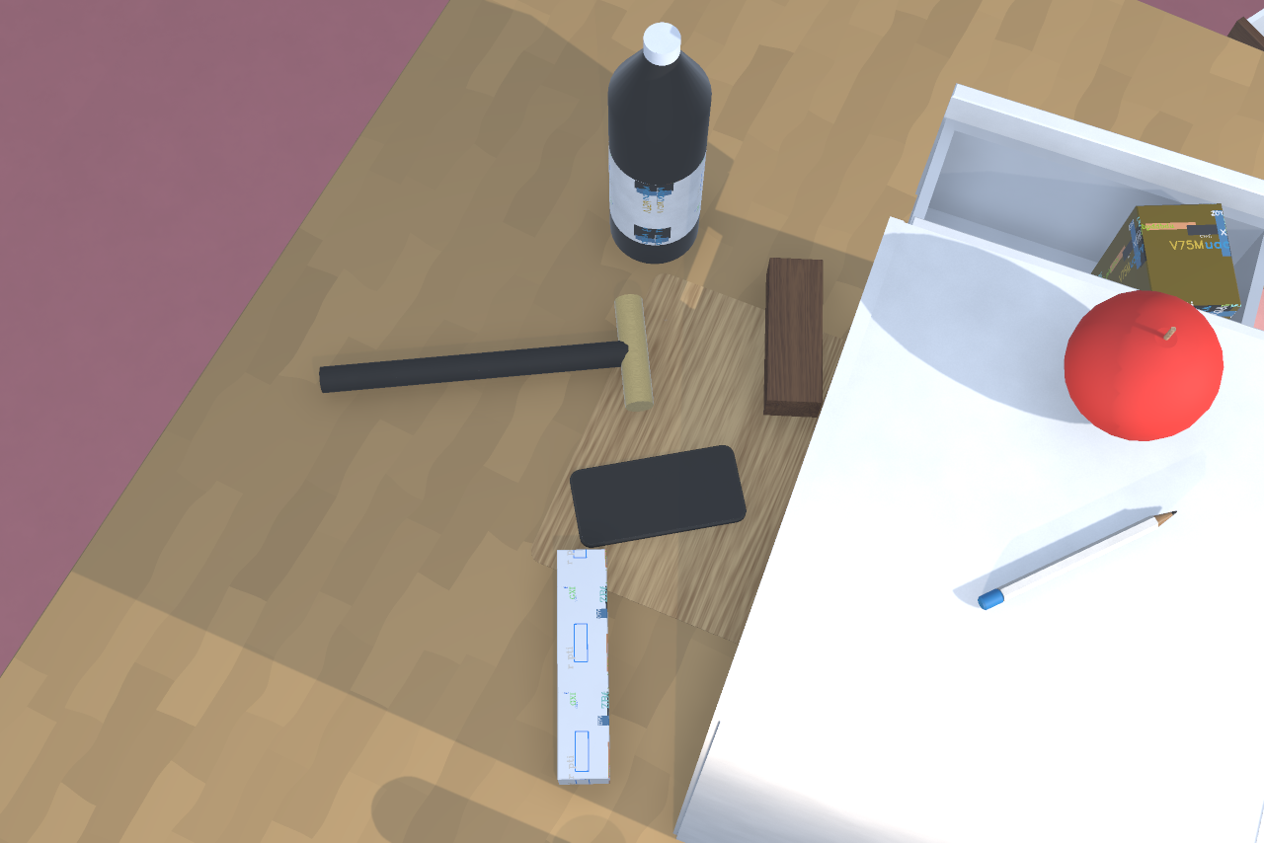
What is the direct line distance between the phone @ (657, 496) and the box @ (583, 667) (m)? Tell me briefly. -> Straight line: 0.18 metres.
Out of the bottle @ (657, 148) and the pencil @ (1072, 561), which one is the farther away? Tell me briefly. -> It's the bottle.
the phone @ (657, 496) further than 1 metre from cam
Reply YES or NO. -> YES
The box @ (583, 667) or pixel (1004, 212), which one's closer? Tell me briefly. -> Going with pixel (1004, 212).
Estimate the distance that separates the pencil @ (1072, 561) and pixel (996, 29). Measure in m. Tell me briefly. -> Best guess: 0.97 metres.
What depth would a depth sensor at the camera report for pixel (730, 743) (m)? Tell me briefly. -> It's 0.73 metres away.
